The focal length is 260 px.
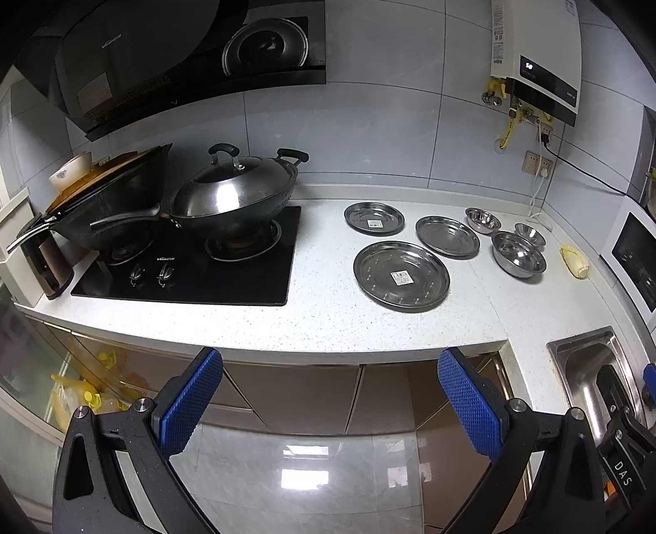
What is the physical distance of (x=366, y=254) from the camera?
592 millimetres

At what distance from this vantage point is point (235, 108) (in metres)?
0.652

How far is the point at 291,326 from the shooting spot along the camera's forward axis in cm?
45.5

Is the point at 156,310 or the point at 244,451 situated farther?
the point at 244,451

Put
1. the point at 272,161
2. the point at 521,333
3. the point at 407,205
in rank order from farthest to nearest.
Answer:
the point at 407,205
the point at 272,161
the point at 521,333

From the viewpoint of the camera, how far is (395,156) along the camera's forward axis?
2.519ft

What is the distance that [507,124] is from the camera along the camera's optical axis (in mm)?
632

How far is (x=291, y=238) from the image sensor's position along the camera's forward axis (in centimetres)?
66.3

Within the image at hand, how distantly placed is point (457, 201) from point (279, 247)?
66.6 centimetres

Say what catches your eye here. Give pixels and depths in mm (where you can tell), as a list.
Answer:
- lidded wok [231, 196]: 468 mm
- white counter [326, 321]: 464 mm
- black hob [193, 263]: 588 mm
- dark pan [110, 208]
- large bowl [518, 253]: 602 mm

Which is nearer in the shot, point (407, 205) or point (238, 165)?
point (238, 165)

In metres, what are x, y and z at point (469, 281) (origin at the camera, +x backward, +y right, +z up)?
(-0.546, 0.340, -0.032)

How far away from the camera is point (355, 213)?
0.757 m

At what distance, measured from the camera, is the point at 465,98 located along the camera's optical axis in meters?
0.605

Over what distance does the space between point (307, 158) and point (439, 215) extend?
469 mm

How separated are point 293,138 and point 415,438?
1.279 m

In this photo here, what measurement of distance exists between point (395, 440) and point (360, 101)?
132.9 centimetres

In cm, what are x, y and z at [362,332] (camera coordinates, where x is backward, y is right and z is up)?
(-44.6, 6.1, -11.7)
